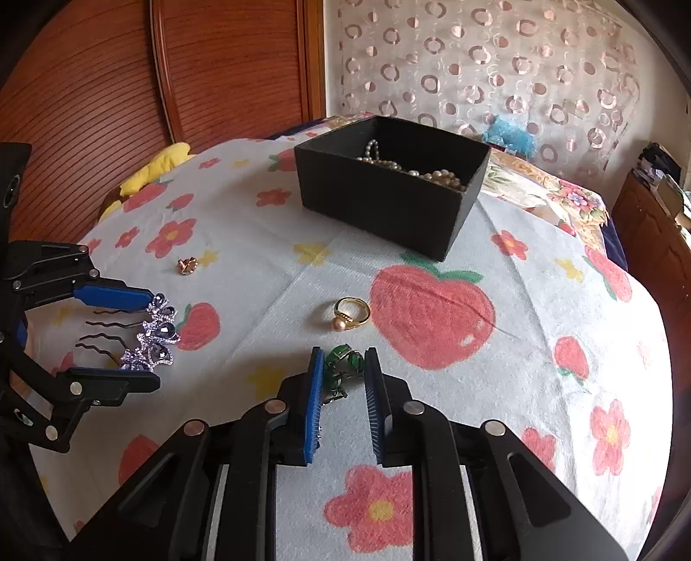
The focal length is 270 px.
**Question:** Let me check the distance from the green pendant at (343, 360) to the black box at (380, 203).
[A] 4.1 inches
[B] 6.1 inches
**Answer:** [A]

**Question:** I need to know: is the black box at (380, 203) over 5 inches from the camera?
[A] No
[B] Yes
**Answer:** [B]

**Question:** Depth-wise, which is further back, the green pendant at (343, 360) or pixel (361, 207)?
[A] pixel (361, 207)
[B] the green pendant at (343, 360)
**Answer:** [A]

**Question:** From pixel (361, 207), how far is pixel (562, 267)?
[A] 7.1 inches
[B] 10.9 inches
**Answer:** [A]

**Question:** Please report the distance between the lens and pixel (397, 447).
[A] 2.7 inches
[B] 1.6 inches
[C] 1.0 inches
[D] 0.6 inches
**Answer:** [A]

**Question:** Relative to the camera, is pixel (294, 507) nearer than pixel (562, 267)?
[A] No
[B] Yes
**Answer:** [B]

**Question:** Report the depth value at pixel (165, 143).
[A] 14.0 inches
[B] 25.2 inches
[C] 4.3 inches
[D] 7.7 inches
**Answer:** [B]

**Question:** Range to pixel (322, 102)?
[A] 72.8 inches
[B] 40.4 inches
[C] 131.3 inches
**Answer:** [A]

